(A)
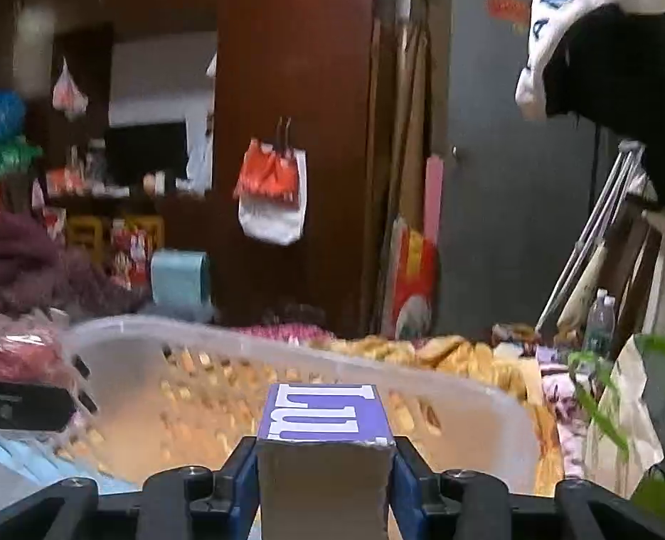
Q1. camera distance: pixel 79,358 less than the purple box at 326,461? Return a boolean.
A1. false

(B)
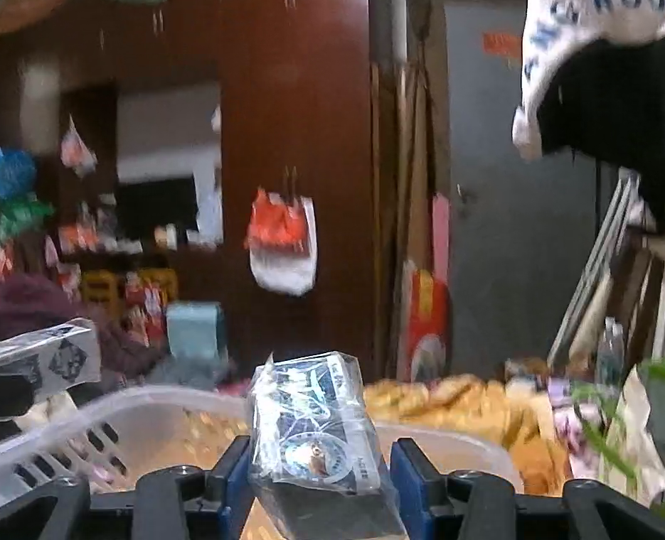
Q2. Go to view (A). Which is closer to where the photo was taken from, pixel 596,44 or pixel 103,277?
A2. pixel 596,44

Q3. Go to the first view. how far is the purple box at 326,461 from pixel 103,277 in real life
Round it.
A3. ~1.7 m

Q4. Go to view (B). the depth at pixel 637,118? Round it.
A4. ~1.1 m

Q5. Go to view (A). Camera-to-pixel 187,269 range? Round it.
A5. ~2.5 m

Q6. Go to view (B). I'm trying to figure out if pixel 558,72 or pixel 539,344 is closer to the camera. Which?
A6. pixel 558,72

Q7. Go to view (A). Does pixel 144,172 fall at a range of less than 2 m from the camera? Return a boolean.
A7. false

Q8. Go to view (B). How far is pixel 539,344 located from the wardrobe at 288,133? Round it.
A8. ~1.6 m

